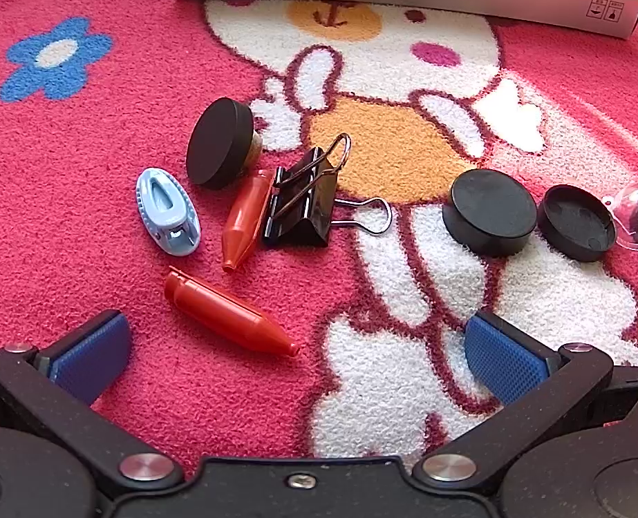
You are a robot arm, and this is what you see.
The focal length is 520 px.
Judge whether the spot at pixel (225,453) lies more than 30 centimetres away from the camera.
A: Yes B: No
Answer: B
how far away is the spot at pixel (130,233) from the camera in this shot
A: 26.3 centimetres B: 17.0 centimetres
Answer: B
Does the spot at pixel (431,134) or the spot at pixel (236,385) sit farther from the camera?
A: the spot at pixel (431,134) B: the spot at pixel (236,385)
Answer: A
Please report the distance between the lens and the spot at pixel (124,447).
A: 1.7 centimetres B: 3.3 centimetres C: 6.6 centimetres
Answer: C
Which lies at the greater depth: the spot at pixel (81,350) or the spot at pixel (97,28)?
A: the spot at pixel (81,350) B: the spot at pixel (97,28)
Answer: B
